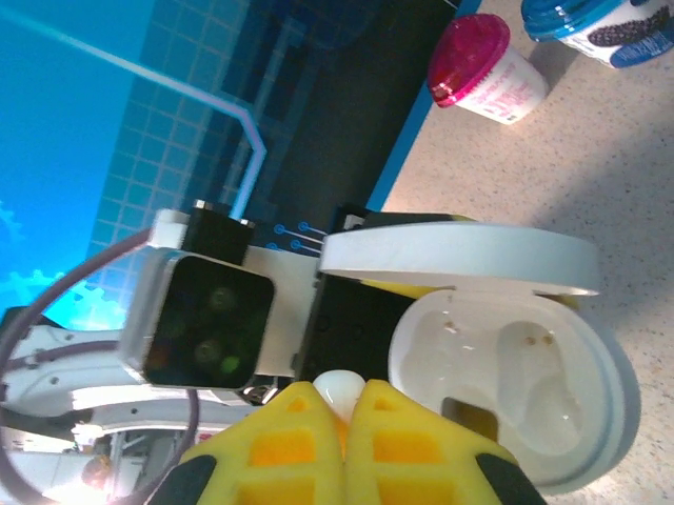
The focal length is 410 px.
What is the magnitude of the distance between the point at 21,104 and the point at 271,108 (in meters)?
0.332

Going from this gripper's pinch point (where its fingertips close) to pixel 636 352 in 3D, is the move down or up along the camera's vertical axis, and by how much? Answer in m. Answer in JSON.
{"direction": "down", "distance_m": 0.038}

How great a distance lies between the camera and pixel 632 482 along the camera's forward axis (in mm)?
288

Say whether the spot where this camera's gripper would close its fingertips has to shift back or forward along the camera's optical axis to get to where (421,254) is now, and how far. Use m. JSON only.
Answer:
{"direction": "back", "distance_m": 0.025}

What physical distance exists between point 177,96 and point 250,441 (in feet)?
2.065

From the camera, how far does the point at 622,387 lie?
0.073 m

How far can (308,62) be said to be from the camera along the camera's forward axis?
2.081 feet

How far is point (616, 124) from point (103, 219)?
0.671 meters

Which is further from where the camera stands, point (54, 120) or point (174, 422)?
point (54, 120)

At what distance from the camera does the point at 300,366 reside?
0.513 feet

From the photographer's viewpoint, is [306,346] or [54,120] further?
[54,120]

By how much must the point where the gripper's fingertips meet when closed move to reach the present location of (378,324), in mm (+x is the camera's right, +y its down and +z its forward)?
(14, -8, 69)

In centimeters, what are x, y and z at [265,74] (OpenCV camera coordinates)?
(-11.0, -27.7, 62.2)

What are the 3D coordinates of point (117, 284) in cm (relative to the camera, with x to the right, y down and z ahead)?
(-36.6, 4.6, 67.8)

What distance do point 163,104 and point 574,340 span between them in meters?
0.642

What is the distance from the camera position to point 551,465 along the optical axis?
0.077 m

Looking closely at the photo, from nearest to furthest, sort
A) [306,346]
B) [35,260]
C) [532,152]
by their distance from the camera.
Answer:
[306,346]
[532,152]
[35,260]

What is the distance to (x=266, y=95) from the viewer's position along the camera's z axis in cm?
63.5

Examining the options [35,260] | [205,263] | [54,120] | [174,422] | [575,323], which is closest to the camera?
[575,323]

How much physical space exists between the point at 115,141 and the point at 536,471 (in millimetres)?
663

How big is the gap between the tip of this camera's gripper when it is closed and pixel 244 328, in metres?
0.057

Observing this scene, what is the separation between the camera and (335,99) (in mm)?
671

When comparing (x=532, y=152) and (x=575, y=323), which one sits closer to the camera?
(x=575, y=323)

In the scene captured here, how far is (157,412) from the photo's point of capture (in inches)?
16.30

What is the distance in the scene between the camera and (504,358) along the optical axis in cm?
8.8

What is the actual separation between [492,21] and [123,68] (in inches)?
18.68

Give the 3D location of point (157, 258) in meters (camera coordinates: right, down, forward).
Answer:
(-0.057, 0.000, 0.130)
